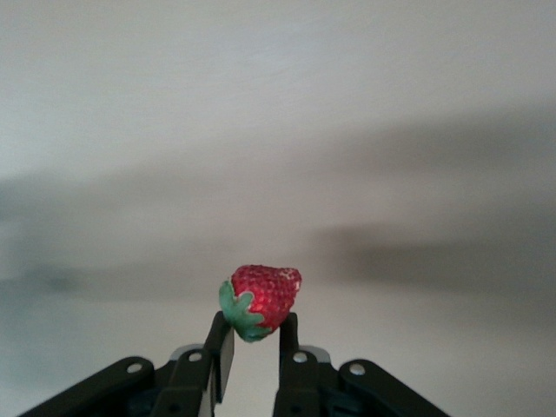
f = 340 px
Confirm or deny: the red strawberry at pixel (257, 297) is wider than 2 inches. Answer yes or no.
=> no
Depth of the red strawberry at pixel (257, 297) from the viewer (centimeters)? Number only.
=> 13.5
